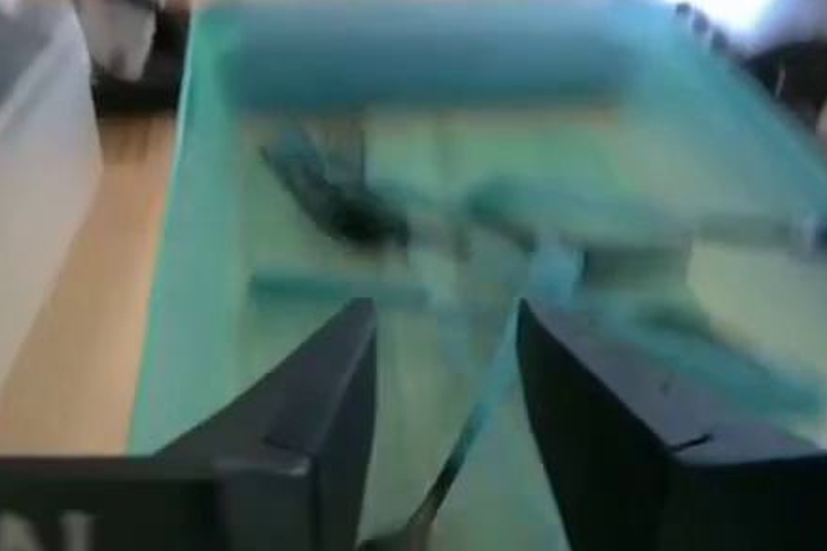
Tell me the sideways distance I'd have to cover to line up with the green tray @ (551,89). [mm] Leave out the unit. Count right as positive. 59
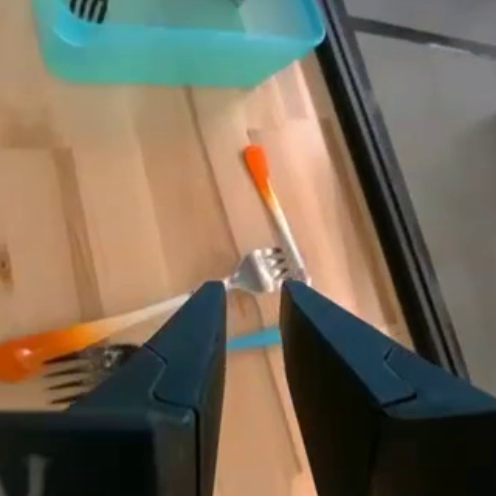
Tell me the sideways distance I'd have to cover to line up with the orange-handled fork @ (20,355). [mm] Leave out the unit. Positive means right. -106
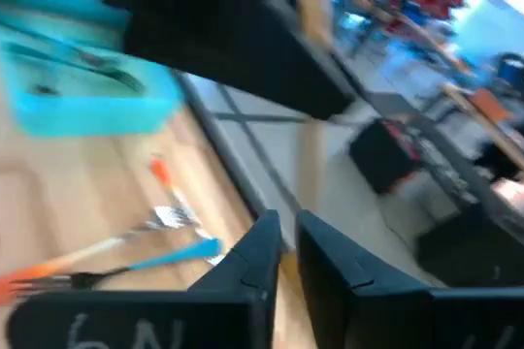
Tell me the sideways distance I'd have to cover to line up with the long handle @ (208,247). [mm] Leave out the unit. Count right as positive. -75
